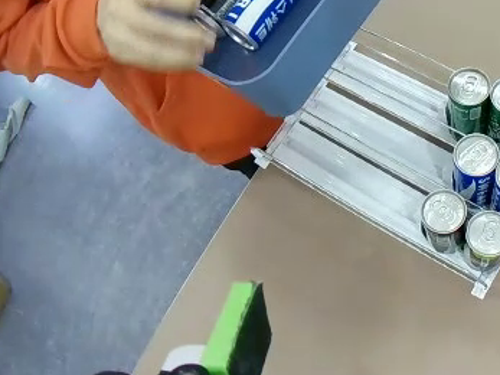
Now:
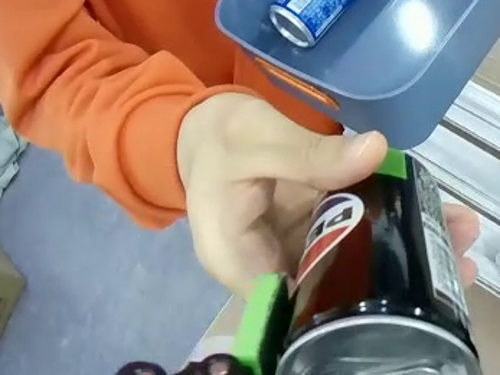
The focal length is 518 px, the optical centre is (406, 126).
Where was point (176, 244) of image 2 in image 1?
[150, 240]
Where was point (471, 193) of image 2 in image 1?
[393, 165]
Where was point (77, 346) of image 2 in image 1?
[62, 345]
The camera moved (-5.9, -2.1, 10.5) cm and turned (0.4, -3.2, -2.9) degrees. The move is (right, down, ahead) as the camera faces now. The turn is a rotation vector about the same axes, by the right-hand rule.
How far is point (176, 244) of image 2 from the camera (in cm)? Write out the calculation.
Match in image 1: (150, 240)
Lens distortion: too large to triangulate
Depth by eye ≈ 159.2 cm
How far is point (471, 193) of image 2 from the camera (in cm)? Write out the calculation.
Match in image 1: (393, 165)
Lens distortion: small
Without the rotation = (393, 165) rotated by (-0.4, 3.2, 2.9) degrees = (420, 169)
Disparity in x = 420 - 471 = -51 px
Pixels from centre = 420 - 406 = 14 px
Depth = (focal length · move right - pixels from centre · move ahead) / disparity = (518 · (-5.9) - 14 · 10.5) / (-51) = (-3056.2 - 147) / (-51) = -3203.2 / (-51) = 62.8 cm
